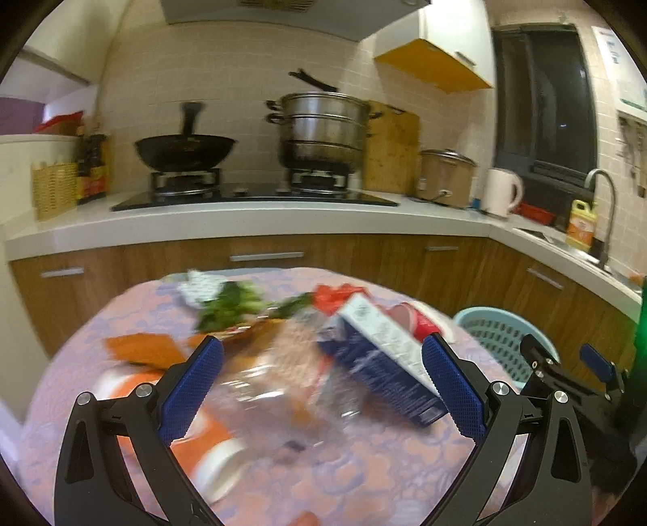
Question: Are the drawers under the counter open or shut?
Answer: Shut

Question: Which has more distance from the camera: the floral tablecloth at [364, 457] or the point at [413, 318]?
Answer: The point at [413, 318]

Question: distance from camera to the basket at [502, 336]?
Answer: 48.0 cm

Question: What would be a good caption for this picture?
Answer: Robot grippers over a cluttered kitchen table

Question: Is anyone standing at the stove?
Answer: No, nobody is standing there.

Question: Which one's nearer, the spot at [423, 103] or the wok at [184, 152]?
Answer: The wok at [184, 152]

